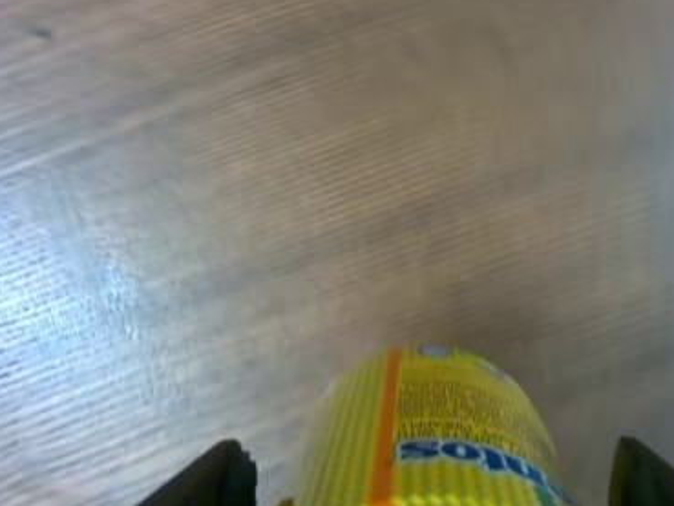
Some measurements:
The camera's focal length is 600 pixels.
the bottle at (431, 468) distance from viewpoint:
7.8 cm
depth diff pixel (139, 331) - pixel (240, 457):
8.8 cm
viewer distance to pixel (251, 92):
17.8 cm
the bottle at (431, 468) distance from pixel (600, 404):
12.1 cm
estimated 3D distance, pixel (251, 92) to pixel (435, 307):
8.3 cm
measured depth of pixel (572, 444):
17.6 cm
pixel (240, 457) to pixel (289, 11) dist:
13.1 cm
